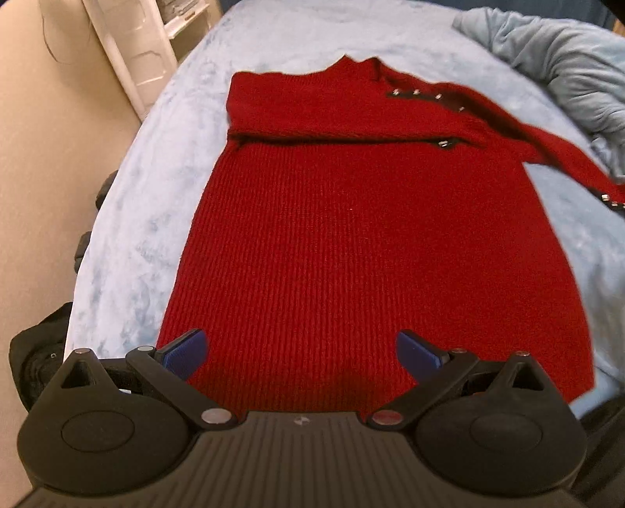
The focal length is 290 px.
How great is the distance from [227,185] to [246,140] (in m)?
0.086

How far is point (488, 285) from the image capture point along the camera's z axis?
0.917ft

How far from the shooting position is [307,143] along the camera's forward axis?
375 mm

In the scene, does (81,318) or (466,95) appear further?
(466,95)

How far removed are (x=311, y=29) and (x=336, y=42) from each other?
0.126 metres

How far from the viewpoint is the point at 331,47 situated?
548 millimetres

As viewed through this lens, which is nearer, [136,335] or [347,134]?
[136,335]

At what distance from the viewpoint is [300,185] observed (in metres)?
0.344

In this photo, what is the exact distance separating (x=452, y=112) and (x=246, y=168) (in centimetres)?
33.5

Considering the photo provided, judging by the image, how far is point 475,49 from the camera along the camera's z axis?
0.595 metres

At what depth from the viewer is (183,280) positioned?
0.286m

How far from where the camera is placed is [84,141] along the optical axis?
2.271ft

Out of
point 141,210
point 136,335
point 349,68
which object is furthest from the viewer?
point 349,68

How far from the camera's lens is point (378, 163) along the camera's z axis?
0.358 meters

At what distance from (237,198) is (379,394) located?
0.867 ft

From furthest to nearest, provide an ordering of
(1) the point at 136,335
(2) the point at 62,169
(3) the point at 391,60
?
(2) the point at 62,169 → (3) the point at 391,60 → (1) the point at 136,335

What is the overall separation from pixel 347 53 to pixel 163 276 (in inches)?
23.34

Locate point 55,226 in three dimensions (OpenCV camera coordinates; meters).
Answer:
(-0.734, -0.102, 0.617)

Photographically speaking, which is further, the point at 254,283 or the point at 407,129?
the point at 407,129

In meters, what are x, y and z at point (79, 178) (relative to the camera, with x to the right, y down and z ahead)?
(-0.727, -0.267, 0.700)

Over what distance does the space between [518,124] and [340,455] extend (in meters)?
0.544

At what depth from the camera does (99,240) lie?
34.0 cm

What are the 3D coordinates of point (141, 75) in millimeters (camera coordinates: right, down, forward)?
(-604, -687, 782)
